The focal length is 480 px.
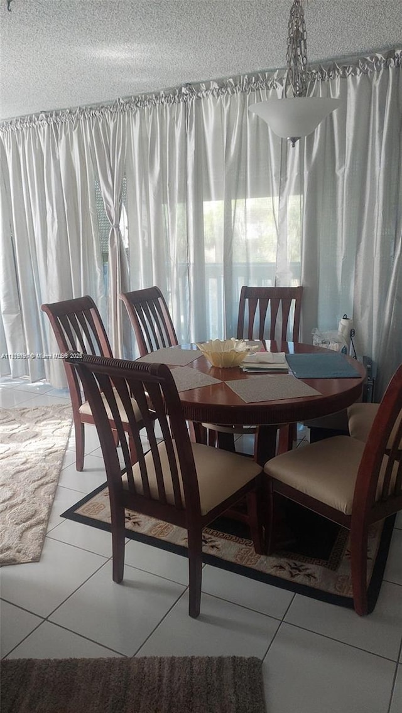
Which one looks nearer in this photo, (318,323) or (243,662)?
(243,662)

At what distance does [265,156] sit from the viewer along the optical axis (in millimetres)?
3250

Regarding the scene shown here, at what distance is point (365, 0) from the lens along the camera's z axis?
212cm

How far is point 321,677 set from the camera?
150 cm

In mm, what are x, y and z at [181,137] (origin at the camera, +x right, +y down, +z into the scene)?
(-139, -1584, 3455)

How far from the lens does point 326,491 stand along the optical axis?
170 cm

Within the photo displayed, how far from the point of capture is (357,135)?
9.63 ft

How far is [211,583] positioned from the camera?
6.30 ft

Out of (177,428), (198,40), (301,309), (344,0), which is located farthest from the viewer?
(301,309)

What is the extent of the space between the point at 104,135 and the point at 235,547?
127 inches

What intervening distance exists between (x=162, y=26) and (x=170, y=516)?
2.30 meters

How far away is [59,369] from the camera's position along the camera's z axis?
14.2ft

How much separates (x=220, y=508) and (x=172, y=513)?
0.57 ft

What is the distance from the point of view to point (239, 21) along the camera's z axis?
2316 millimetres

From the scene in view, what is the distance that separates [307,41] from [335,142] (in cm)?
62

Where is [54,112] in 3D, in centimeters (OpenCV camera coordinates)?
(-120, -200, 392)

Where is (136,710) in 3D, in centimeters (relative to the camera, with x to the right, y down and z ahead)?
(-19, 105, 141)

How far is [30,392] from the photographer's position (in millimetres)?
4348

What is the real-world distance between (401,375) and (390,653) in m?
0.94

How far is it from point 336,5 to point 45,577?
281 centimetres

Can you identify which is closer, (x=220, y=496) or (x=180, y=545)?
(x=220, y=496)

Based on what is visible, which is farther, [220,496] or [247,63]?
[247,63]

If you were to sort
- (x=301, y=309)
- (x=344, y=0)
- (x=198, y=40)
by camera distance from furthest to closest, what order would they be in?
(x=301, y=309) → (x=198, y=40) → (x=344, y=0)
